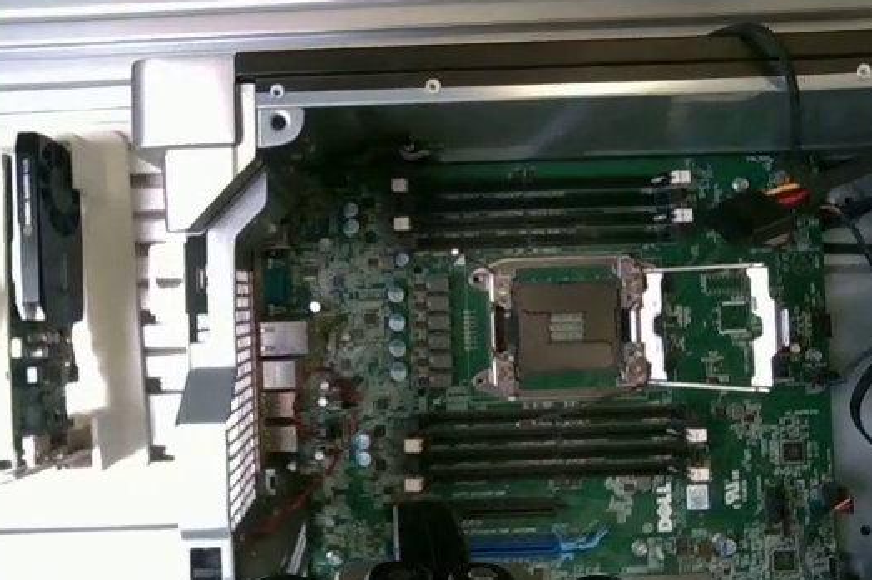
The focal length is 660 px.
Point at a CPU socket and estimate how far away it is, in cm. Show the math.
Pixel: (561, 326)
Edge pixels: (489, 329), (634, 324)
Size in pixels = √((634 - 489)² + (329 - 324)²) = 145 px
True size ≈ 7.8 cm
Depth = focal length × true size / size in pixels = 660 × 7.8 / 145 = 35.5 cm
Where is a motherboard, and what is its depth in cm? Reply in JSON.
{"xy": [531, 344], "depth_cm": 35.6}
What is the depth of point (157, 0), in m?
0.385
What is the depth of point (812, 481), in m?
0.353
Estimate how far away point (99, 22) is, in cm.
38.6
